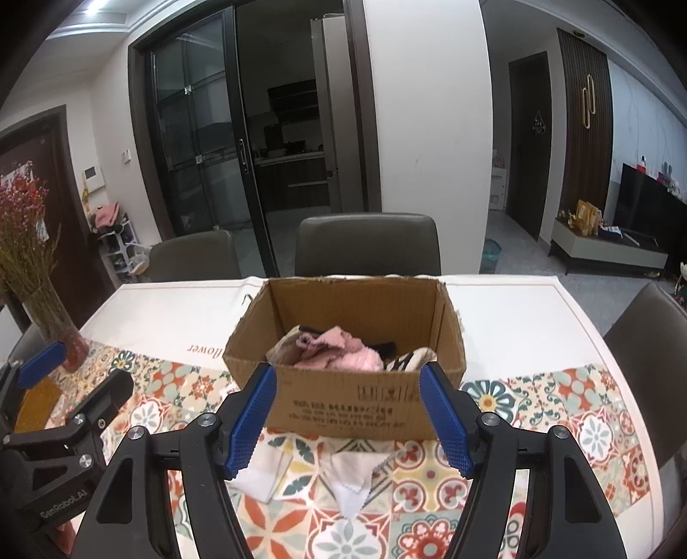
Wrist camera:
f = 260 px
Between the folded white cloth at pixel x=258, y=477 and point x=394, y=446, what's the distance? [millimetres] 175 millimetres
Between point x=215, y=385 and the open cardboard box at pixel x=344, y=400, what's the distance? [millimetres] 268 millimetres
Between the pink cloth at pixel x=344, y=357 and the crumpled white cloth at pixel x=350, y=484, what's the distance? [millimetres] 154 millimetres
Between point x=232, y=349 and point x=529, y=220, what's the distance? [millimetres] 3176 millimetres
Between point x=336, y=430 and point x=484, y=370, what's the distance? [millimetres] 244 millimetres
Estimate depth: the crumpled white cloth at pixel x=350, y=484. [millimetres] 244 millimetres
